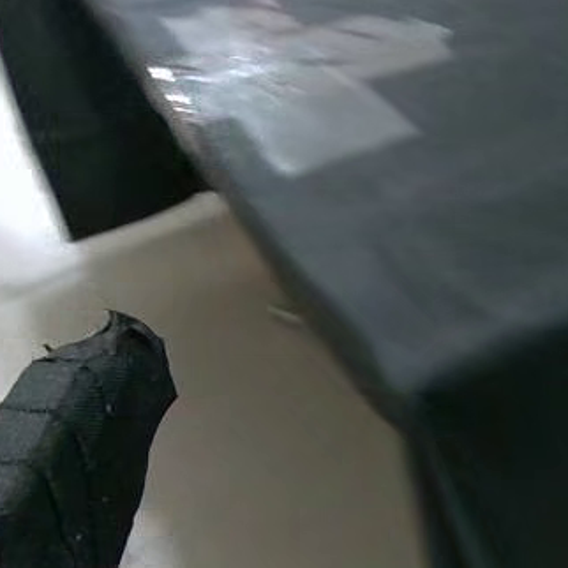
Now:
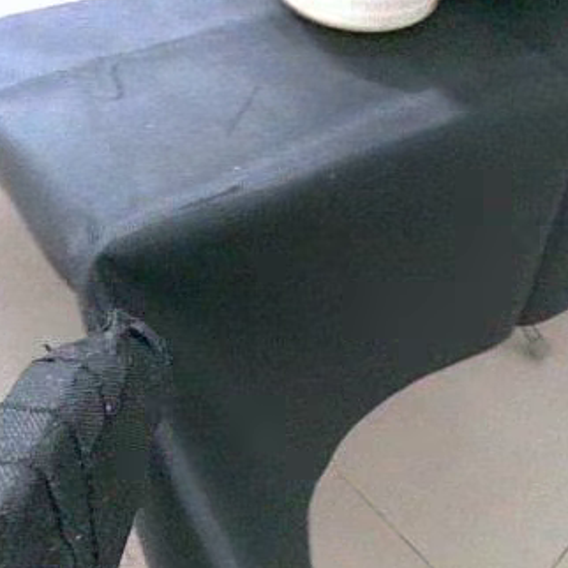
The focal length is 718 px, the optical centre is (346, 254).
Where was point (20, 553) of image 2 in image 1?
on the gripper
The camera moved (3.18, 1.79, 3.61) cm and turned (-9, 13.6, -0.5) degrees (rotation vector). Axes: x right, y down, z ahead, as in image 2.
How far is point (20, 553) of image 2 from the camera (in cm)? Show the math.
In image 1: it moves with the camera, so can't triangulate
Estimated depth ≈ 6.3 cm
